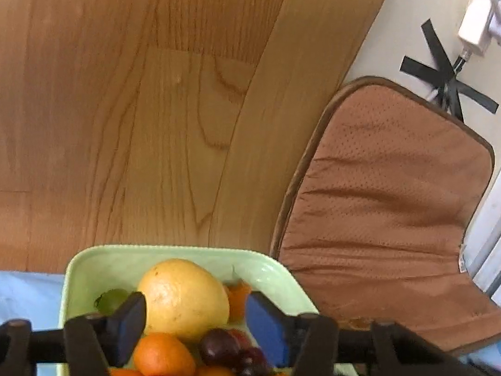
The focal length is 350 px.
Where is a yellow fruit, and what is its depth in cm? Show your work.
Pixel: (186, 301)
Edges: (175, 259), (192, 342)
Size in the image = √((192 − 175)² + (342 − 259)²) = 85 px
Physical size ≈ 5.5 cm
Depth = focal length × physical size ÷ size in the image = 350 × 5.5 ÷ 85 = 22.6 cm
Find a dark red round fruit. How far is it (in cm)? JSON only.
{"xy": [219, 347], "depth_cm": 20.1}
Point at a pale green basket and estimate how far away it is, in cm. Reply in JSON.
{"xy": [98, 270], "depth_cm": 24.8}
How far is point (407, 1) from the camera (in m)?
0.25
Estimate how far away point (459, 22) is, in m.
0.26
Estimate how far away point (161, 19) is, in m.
0.22
